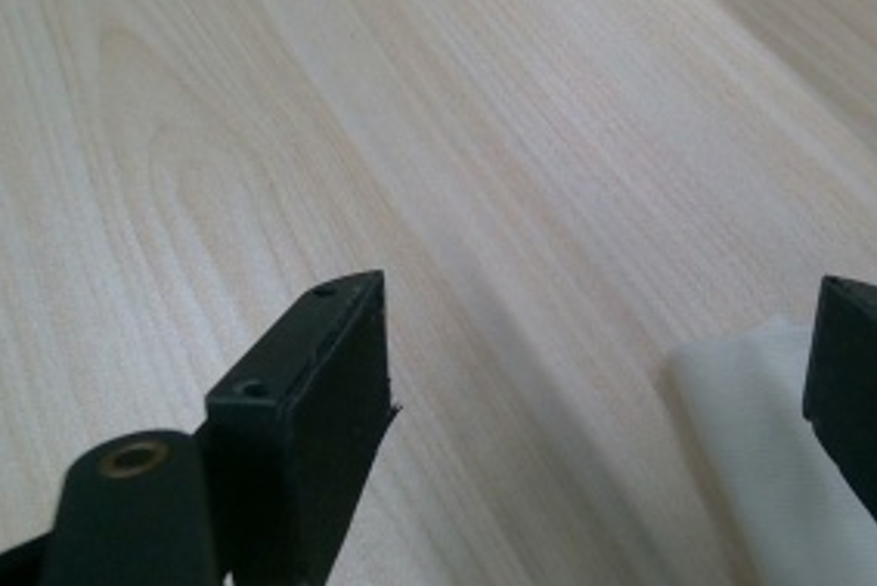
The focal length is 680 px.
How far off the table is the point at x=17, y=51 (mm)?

0

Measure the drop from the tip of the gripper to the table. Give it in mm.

25

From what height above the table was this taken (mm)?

133

